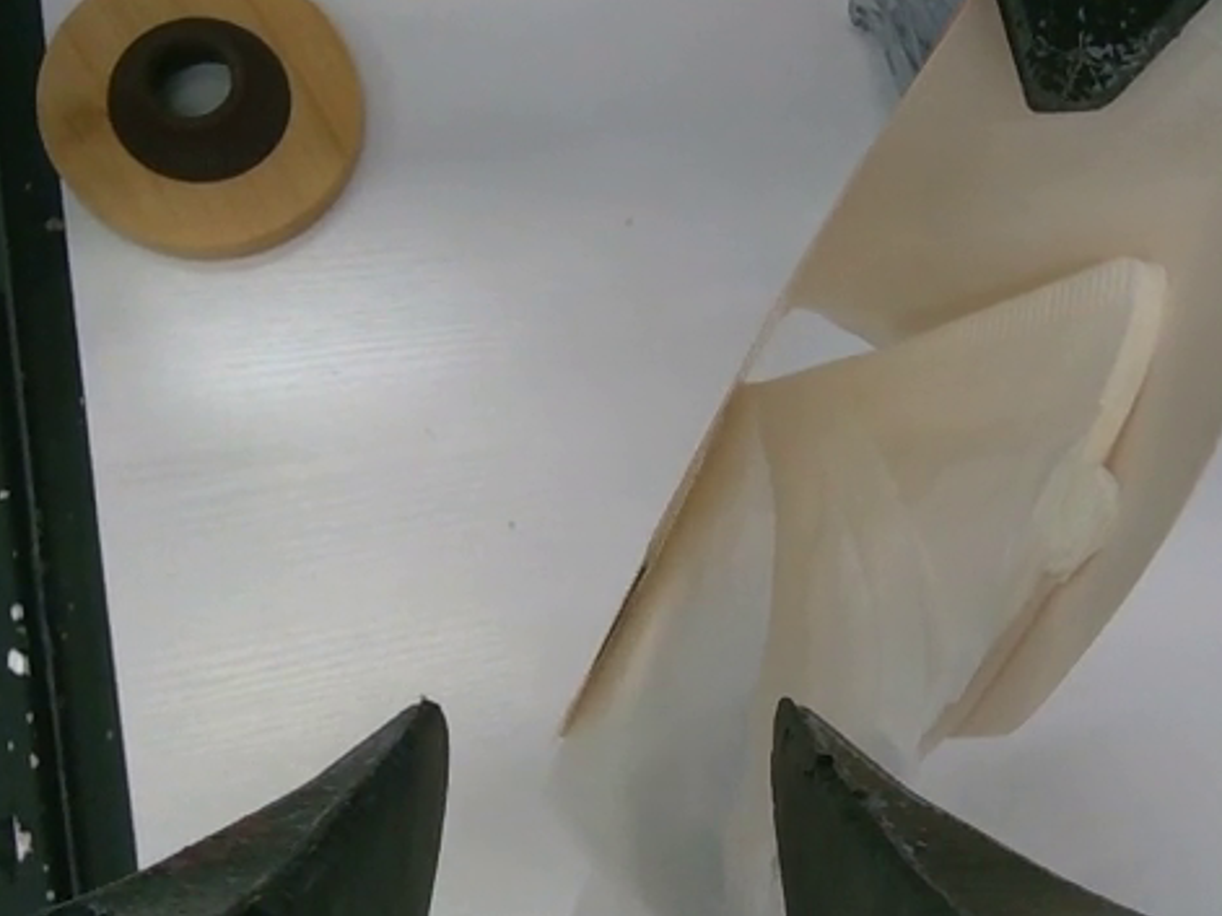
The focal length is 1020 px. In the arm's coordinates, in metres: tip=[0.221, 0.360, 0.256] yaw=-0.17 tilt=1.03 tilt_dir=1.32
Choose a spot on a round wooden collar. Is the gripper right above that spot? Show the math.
Round wooden collar: at (229, 180)
Going straight down, the gripper lands at: (531, 742)
Offset right in the image ~ -0.122 m
Offset up in the image ~ 0.211 m
Image right, in the arm's axes = (cos(yaw), sin(yaw)) = (cos(-0.17), sin(-0.17)) = (0.986, -0.169)
Image up, in the arm's axes = (-sin(yaw), cos(yaw)) = (0.169, 0.986)
Move = offset right * image right + offset up * image up = -0.122 * (0.986, -0.169) + 0.211 * (0.169, 0.986) = (-0.085, 0.229) m
Goal = tip + move = (0.221, 0.360) + (-0.085, 0.229) = (0.136, 0.589) m
Distance to move = sqrt((-0.085)**2 + 0.229**2) = 0.244 m
Lined up (within 0.02 m)? 0.244 >= 0.02, so no
